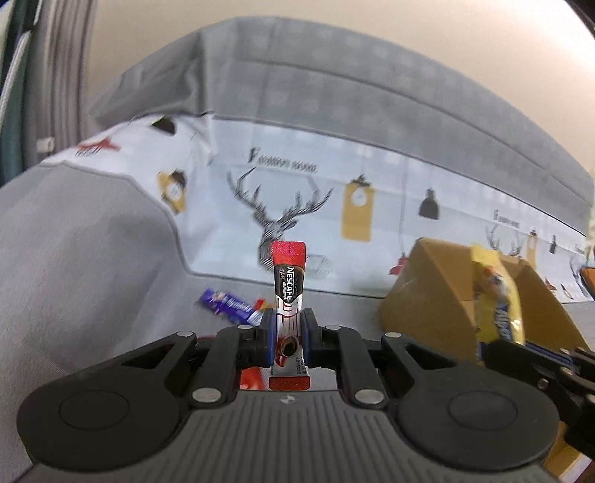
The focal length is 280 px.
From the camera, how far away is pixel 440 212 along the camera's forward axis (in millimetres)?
544

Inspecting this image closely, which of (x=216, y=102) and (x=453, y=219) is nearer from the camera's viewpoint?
(x=216, y=102)

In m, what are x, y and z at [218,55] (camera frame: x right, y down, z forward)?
(-0.138, -0.367, 0.424)

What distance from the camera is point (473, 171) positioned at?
1.791ft

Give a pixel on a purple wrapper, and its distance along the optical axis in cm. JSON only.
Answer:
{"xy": [227, 308], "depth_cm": 32.1}

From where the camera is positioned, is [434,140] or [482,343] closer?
[482,343]

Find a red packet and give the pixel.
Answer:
[253, 377]

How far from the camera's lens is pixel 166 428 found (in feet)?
0.15

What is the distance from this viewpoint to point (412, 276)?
1.079 ft

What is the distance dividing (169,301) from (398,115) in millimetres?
539

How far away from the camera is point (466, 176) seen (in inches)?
21.60

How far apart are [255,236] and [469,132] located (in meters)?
0.55

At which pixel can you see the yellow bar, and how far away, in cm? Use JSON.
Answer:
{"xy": [498, 297], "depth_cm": 11.4}

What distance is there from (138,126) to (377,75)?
0.47 metres

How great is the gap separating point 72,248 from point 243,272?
0.868ft

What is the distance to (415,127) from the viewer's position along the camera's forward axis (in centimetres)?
50.8

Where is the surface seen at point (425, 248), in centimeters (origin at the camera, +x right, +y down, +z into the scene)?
(16.8, 0.1, 31.5)

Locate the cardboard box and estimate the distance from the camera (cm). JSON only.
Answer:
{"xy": [420, 297], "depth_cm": 30.2}

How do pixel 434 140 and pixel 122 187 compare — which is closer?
pixel 122 187

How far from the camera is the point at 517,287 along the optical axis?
386 millimetres

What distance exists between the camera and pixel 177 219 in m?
0.32
